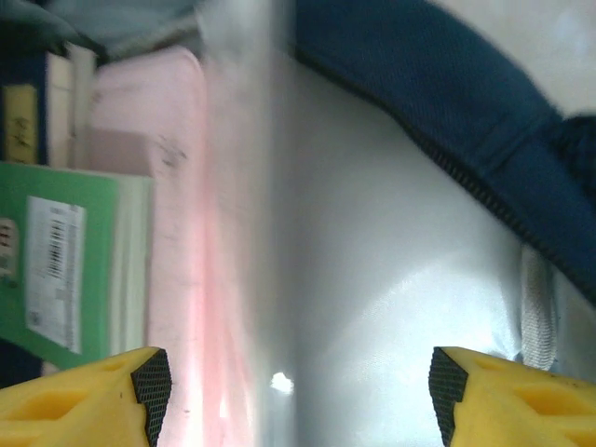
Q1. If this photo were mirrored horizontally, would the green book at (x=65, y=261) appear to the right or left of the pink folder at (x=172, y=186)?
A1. Right.

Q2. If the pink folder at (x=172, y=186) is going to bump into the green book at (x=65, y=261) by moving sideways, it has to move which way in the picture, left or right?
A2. Left.

